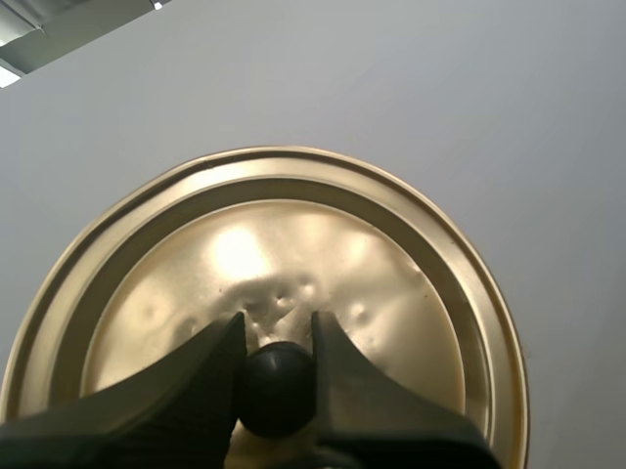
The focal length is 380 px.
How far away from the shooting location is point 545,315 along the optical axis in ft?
1.101

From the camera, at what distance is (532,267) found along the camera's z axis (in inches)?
13.47

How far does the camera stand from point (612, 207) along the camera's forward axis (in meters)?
0.358

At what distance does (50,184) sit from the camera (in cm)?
31.7

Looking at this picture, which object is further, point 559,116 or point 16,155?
point 559,116

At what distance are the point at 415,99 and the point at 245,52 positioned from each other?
0.162 m

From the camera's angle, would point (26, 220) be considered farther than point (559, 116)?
No

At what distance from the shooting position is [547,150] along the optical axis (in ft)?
1.201

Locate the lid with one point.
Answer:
(293, 244)

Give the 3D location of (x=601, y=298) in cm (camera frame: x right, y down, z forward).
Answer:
(25.6, 5.9, 34.2)

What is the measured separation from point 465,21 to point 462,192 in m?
0.167

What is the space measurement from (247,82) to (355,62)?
101 millimetres

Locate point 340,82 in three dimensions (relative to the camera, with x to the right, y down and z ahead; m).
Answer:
(0.019, -0.139, 0.349)

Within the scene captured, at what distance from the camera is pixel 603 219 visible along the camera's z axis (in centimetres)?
35.6

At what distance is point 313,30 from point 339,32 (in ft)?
0.080

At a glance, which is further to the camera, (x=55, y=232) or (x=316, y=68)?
(x=316, y=68)

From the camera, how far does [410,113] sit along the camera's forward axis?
0.355 metres

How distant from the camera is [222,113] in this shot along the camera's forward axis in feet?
1.107
